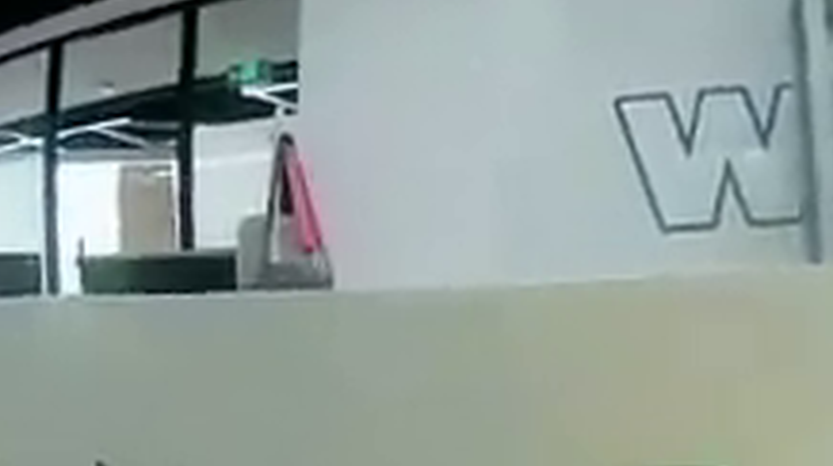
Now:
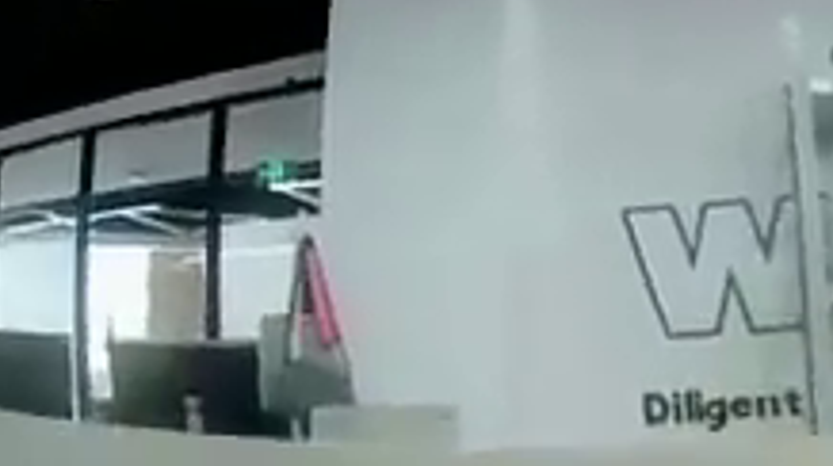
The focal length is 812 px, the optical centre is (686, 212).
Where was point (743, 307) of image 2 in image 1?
[740, 199]
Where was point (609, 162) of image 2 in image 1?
[602, 48]
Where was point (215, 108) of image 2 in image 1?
[186, 10]
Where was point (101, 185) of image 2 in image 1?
[68, 99]
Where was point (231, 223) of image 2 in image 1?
[203, 132]
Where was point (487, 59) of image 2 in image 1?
out of view
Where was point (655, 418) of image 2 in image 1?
hidden
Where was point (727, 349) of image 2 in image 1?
[725, 242]
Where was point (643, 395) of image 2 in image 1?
hidden
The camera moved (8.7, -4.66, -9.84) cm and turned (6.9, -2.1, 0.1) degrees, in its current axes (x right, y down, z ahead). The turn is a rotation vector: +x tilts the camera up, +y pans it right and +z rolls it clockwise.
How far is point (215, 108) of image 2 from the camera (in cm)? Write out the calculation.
In image 1: (186, 10)
Lens distortion: too large to triangulate
Depth ~ 373.1 cm
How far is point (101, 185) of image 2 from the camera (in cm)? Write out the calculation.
In image 1: (68, 99)
Lens distortion: too large to triangulate
Depth ~ 379.1 cm
